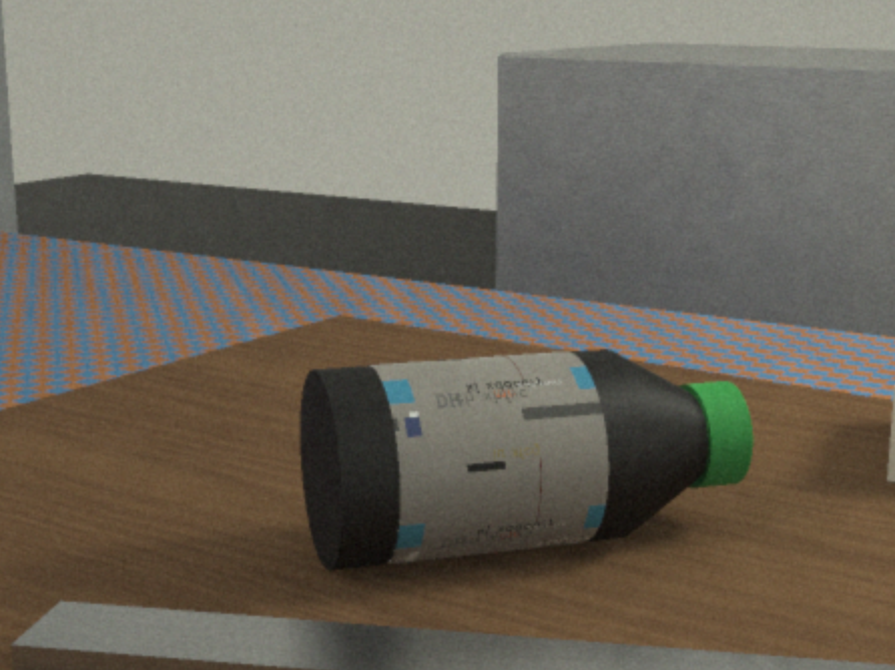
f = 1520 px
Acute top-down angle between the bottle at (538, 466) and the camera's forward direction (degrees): 73
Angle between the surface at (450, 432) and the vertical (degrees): 33
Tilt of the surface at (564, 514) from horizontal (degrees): 66
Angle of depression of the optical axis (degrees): 13
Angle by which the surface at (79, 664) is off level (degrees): 90
